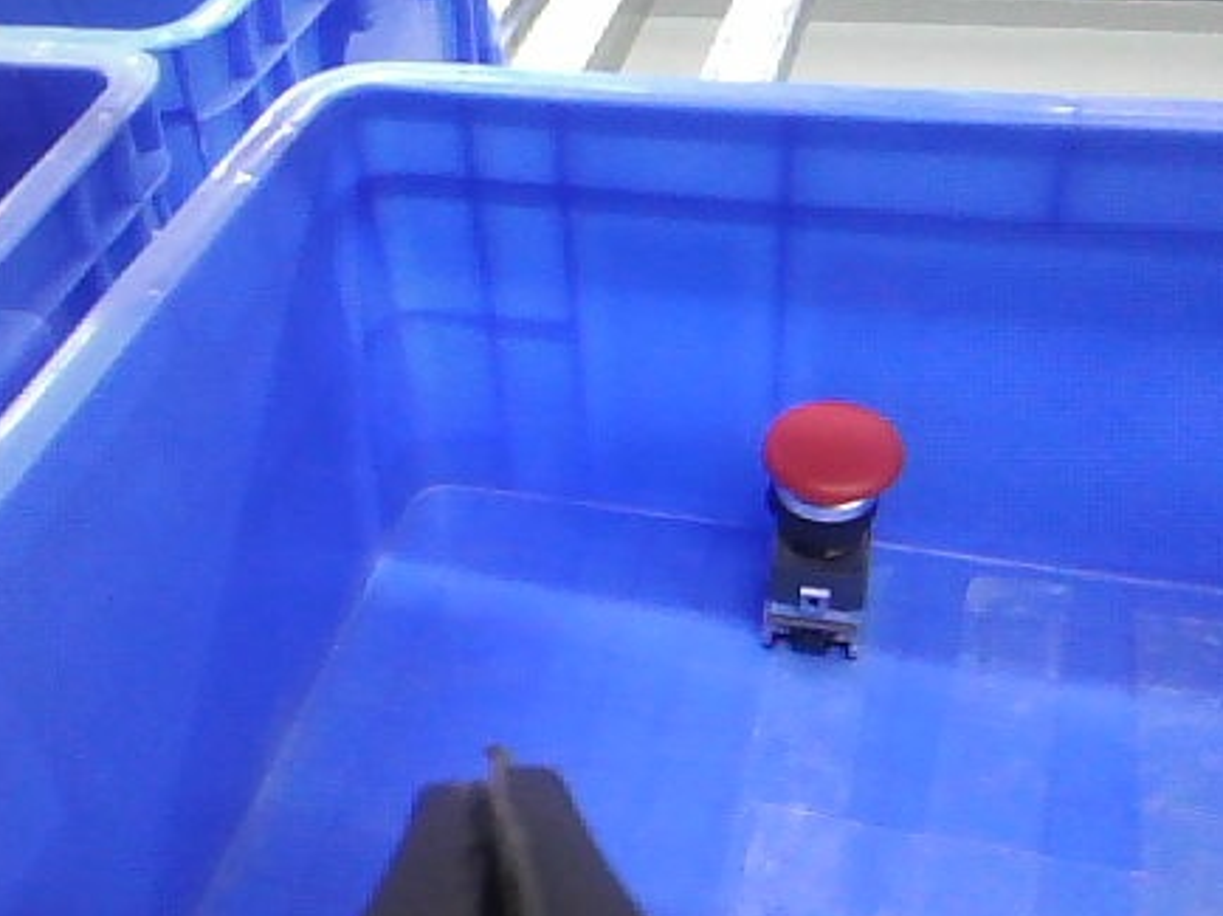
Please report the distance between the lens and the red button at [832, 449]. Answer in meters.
0.367 meters.
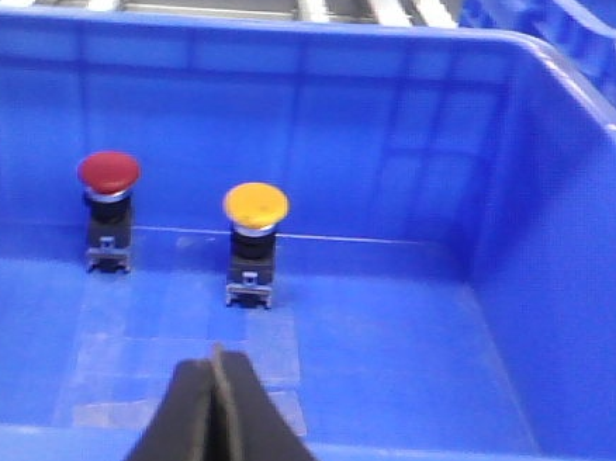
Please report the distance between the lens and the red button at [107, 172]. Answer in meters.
0.409 meters.
